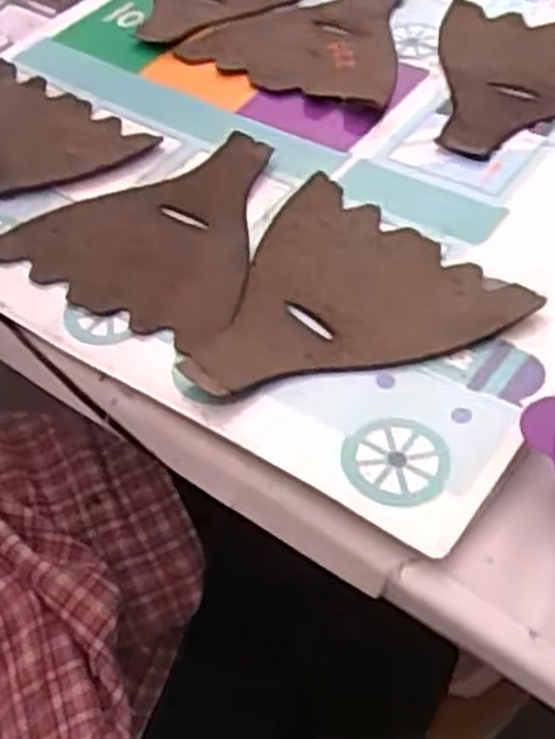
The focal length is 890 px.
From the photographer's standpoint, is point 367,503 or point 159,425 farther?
point 159,425

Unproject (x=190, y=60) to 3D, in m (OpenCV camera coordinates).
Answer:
(-0.050, -0.176, 0.522)

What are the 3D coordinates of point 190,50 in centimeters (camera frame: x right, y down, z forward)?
(-5.1, -18.3, 52.5)

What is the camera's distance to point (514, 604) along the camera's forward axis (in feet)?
0.998

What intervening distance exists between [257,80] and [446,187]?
5.21 inches

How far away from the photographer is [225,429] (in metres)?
0.347

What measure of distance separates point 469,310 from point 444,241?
5.1 centimetres

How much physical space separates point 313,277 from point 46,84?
21.7 cm

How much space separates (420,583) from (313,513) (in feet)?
0.151

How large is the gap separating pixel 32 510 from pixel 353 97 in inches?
10.90

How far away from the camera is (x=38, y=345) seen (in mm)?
390

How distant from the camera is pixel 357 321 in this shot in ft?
1.251

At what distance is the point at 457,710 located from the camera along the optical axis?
0.748 metres

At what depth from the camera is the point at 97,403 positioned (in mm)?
372

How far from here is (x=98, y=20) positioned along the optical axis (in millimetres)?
554

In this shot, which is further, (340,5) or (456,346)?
(340,5)

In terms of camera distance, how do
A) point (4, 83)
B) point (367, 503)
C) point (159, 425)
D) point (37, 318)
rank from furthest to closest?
point (4, 83)
point (37, 318)
point (159, 425)
point (367, 503)

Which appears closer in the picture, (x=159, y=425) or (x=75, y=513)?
(x=159, y=425)

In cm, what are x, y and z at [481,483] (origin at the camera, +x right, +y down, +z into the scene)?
(7.4, 4.2, 32.3)

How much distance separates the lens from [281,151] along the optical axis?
460mm

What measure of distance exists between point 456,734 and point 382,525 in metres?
0.528

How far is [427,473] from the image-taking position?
1.083 feet

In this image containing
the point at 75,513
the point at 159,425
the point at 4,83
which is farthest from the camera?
the point at 4,83
